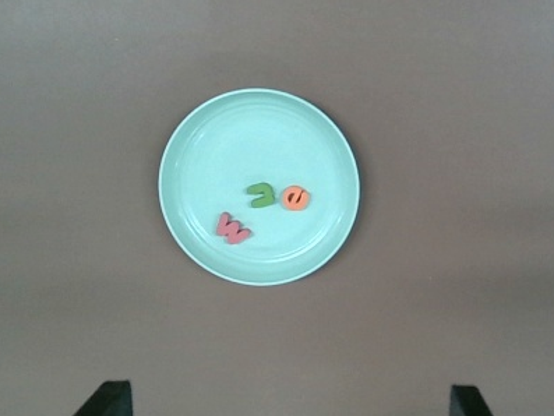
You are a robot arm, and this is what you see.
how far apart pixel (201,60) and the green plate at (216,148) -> 3.4 inches.
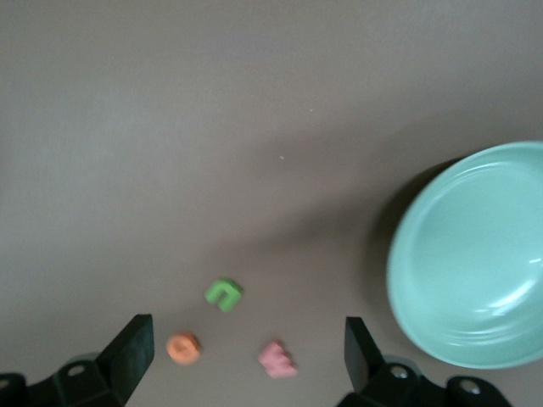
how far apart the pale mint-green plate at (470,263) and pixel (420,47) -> 7.3 inches.
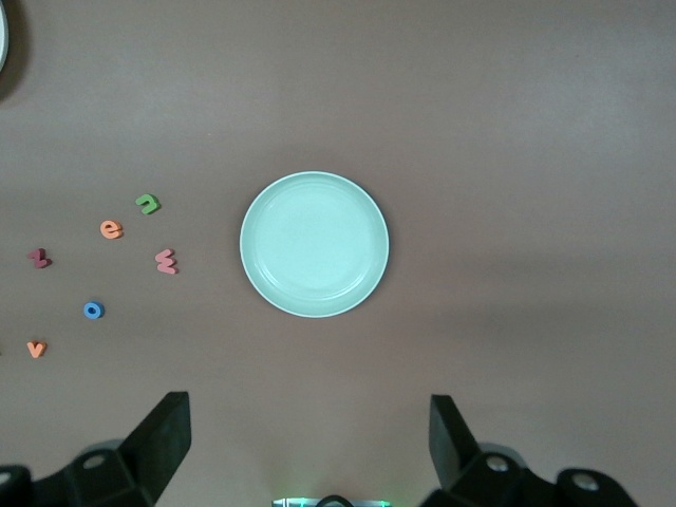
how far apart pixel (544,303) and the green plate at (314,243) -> 13.2 inches.
